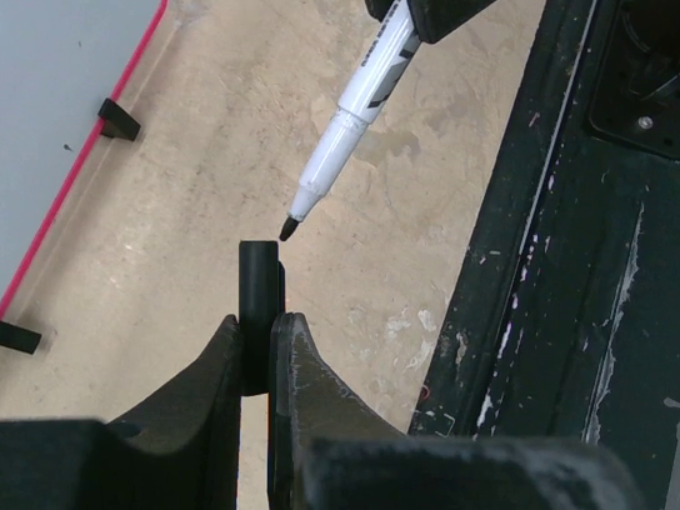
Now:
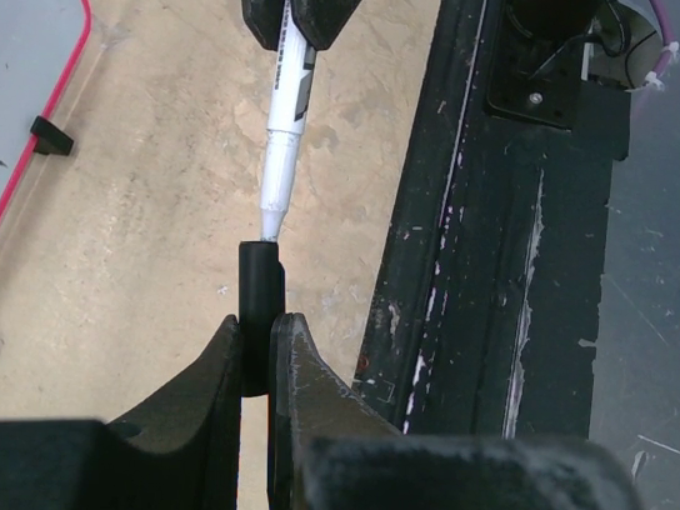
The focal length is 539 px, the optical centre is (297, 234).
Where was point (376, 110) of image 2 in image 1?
[464, 119]
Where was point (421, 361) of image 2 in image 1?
[488, 401]
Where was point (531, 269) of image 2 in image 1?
[619, 314]
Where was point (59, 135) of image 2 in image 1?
[126, 119]
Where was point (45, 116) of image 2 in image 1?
[114, 98]
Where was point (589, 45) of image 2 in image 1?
out of view
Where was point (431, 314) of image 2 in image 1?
[504, 351]
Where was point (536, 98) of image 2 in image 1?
[646, 122]
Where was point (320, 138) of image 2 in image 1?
[401, 145]
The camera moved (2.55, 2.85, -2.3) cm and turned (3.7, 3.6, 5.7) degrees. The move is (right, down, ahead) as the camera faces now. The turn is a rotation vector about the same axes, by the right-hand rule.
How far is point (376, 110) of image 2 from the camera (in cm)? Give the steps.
In image 1: (464, 119)
Lens distortion: small
Without the rotation = (464, 119) rotated by (-3.7, -3.6, -5.7) degrees = (416, 143)
Parallax in x = 416 - 376 = 40 px
Pixels from centre = 416 - 297 = 119 px
Depth = (focal length * move right - pixels from centre * move ahead) / parallax = (539 * 2.55 - 119 * (-2.3)) / 40 = (1374.45 - (-273.7)) / 40 = 1648.15 / 40 = 41.2 cm
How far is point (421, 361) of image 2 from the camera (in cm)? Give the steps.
In image 1: (488, 401)
Lens distortion: small
Without the rotation = (488, 401) rotated by (-3.7, -3.6, -5.7) degrees = (471, 418)
Parallax in y = 418 - 361 = 57 px
Pixels from centre = 418 - 234 = 184 px
Depth = (focal length * move down - pixels from centre * move ahead) / parallax = (539 * 2.85 - 184 * (-2.3)) / 57 = (1536.15 - (-423.2)) / 57 = 1959.35 / 57 = 34.4 cm
